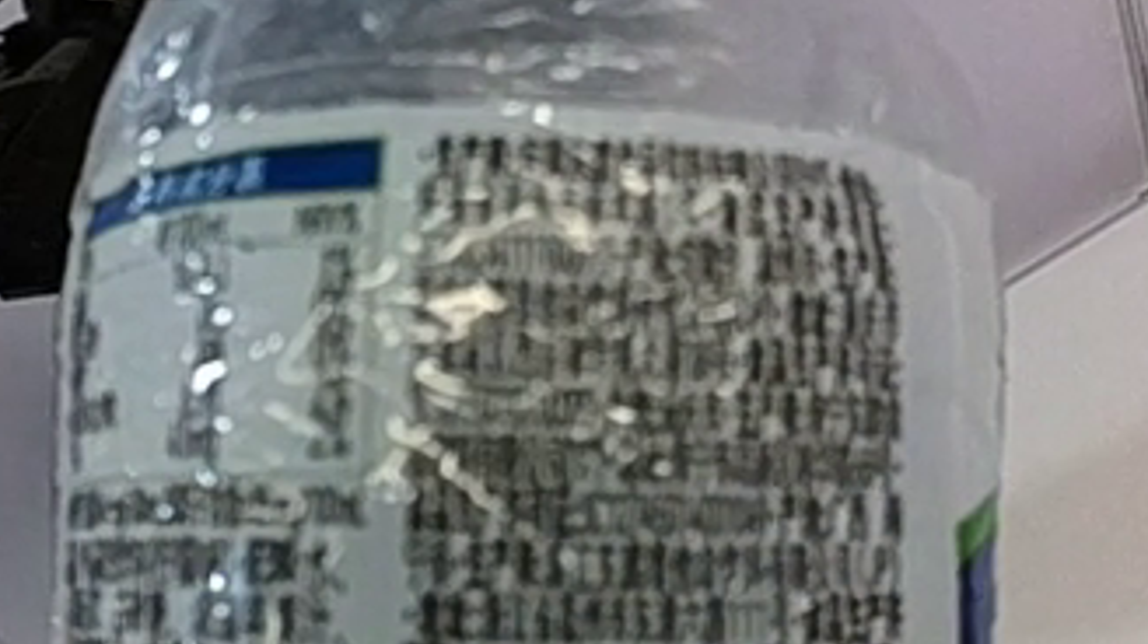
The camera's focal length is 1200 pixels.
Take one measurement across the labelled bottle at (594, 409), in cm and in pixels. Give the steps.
True span ~ 5.3 cm
Edges: (64, 409), (999, 409)
Span in pixels = 999 - 64 = 935 px
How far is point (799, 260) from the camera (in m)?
0.061
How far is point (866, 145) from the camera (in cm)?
6.4
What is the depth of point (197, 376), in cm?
5.9
